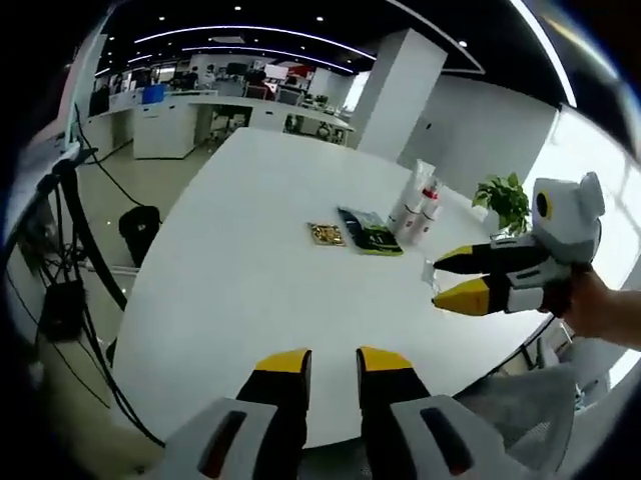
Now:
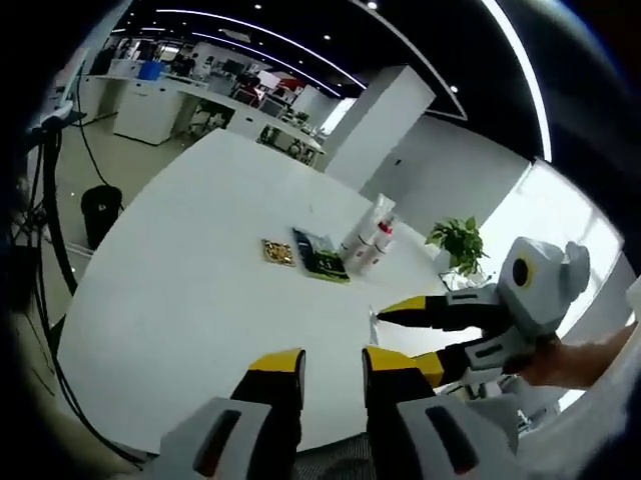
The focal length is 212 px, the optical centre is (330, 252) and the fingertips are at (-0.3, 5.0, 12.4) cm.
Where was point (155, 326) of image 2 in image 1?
[209, 327]
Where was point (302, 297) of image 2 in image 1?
[357, 275]
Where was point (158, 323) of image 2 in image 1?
[212, 324]
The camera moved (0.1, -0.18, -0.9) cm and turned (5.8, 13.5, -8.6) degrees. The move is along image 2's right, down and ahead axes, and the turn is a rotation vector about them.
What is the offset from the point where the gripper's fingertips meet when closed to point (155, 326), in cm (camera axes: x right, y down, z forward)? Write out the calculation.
In image 1: (209, 327)
Lens distortion: too large to triangulate
Estimated depth ≈ 16.0 cm
Right of the camera ≈ -19.0 cm
Down from the camera ≈ 8.0 cm
Offset = (right, down, depth) - fingertips = (-19.0, 8.0, 16.0) - (-0.3, 5.0, 12.4) = (-18.7, 3.0, 3.6) cm
Between the fingers? no
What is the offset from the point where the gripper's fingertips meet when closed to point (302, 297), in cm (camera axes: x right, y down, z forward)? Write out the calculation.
In image 1: (357, 275)
Lens distortion: small
With the camera's turn undone = (357, 275) rotated by (-5.8, -13.5, 8.6) degrees = (302, 297)
Parallax in x = 302 - 302 = 0 px, too small to triangulate
Estimated depth ≈ 34.6 cm
Right of the camera = (x - centre x) · depth / focal length = (302 - 330) · 34.6 / 212 = -4.6 cm
Down from the camera = (y - centre y) · depth / focal length = (297 - 252) · 34.6 / 212 = 7.3 cm
Offset = (right, down, depth) - fingertips = (-4.6, 7.3, 34.6) - (-0.3, 5.0, 12.4) = (-4.3, 2.3, 22.2) cm
Between the fingers? no
